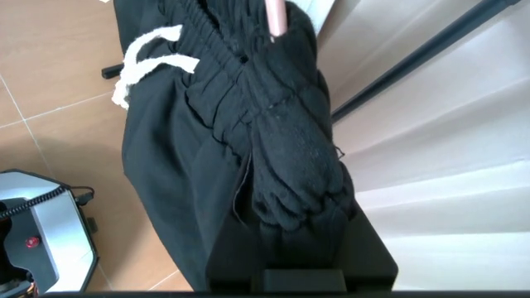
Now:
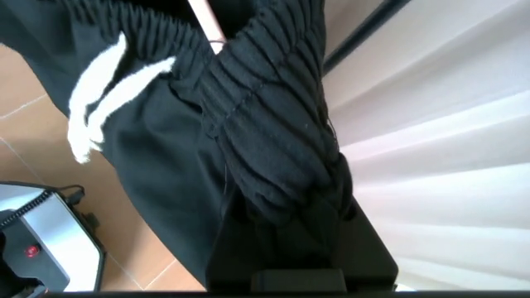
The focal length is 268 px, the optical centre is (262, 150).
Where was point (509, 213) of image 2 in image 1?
[497, 284]
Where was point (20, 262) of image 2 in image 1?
[18, 251]
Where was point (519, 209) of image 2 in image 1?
[506, 281]
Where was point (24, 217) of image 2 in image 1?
[34, 208]
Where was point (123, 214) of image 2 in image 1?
[121, 226]
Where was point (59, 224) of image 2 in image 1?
[64, 221]
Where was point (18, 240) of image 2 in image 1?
[22, 229]
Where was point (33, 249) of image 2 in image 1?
[34, 240]
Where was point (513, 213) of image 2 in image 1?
[501, 284]
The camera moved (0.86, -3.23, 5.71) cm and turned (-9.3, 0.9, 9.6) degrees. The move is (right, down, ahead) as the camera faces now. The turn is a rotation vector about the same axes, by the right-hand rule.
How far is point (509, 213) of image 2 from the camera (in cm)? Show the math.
In image 1: (497, 284)
Lens distortion: small
With the camera's turn undone = (497, 284) rotated by (9.3, -0.9, -9.6) degrees = (492, 195)
Disparity in y = 195 − 213 = -18 px
Pixels from centre = 195 − 150 = 45 px
Depth = (focal length × move down − pixels from centre × move ahead) ÷ disparity = (268 × (-3.23) − 45 × 5.71) ÷ (-18) = (-865.64 − 256.95) ÷ (-18) = -1122.59 ÷ (-18) = 62.4 cm
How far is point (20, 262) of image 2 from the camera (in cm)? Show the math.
In image 1: (18, 251)
Lens distortion: too large to triangulate
Depth ≈ 71.1 cm
